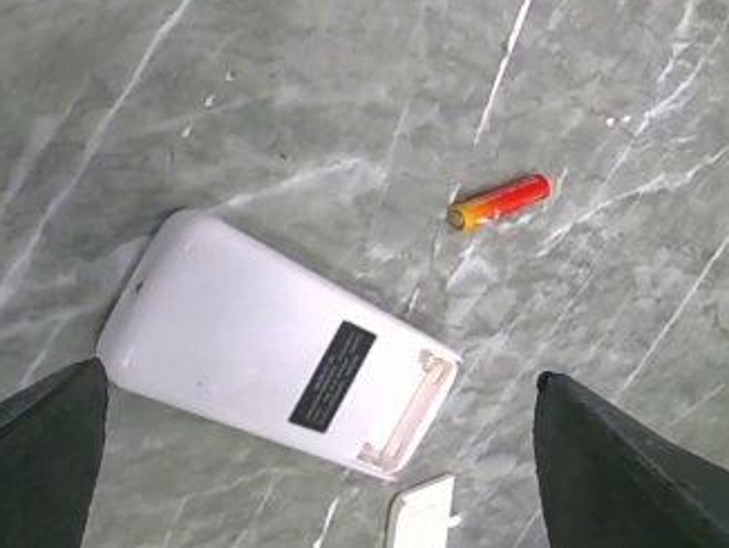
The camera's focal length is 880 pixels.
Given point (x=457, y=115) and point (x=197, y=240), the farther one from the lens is point (x=457, y=115).
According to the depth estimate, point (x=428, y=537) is 37 cm from the camera.
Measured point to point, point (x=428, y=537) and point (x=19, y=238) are 22 cm apart.
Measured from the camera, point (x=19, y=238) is 23 cm away.
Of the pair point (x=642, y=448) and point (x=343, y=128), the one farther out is point (x=343, y=128).
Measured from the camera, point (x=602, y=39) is 34 cm away.
